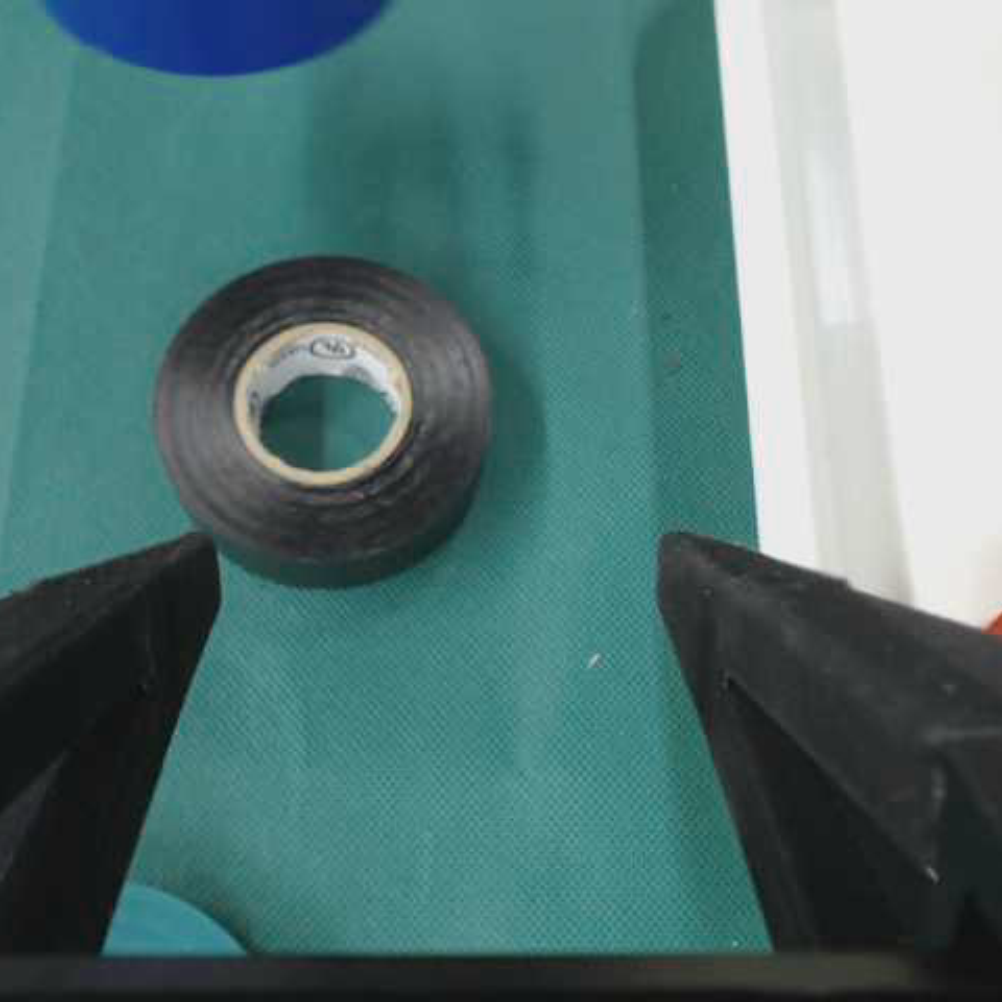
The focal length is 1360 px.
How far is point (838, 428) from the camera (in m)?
0.297
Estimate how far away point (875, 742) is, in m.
0.095
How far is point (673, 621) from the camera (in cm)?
15.2
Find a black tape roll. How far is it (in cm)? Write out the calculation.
Position in the image: (351, 318)
Opposite edges: (157, 422), (489, 422)
Size in the image = 489 - 157 = 332 px
True size ≈ 6.8 cm
Depth = focal length · true size / size in the image = 1360 · 6.8 / 332 = 27.9 cm
